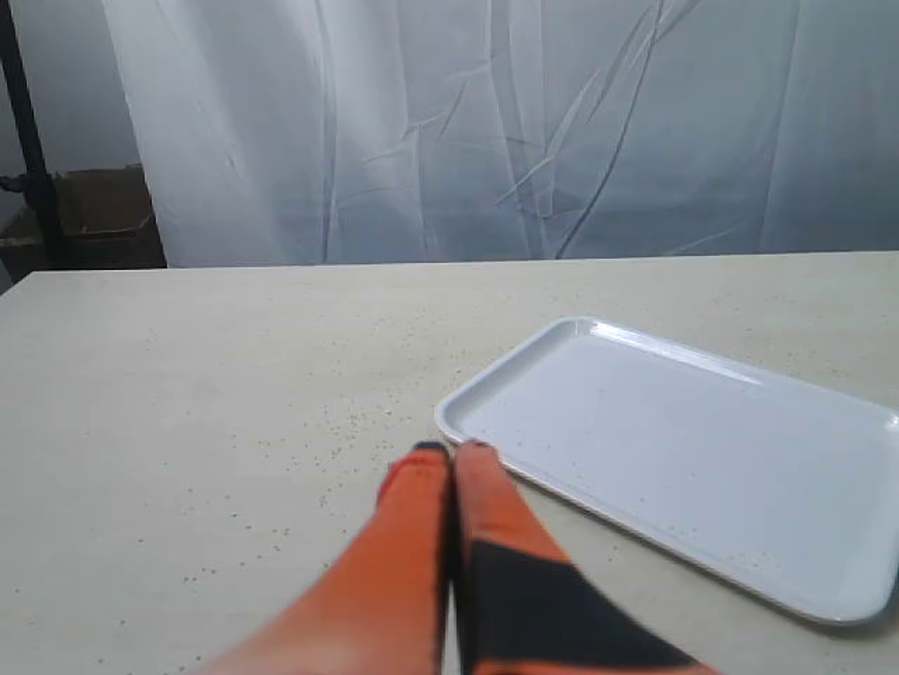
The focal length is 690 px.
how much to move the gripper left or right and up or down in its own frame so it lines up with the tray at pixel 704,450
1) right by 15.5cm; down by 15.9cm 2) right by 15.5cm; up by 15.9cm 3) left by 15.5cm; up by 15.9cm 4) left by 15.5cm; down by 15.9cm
1) right by 15.5cm; down by 15.9cm

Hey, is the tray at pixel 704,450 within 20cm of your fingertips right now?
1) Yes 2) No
2) No

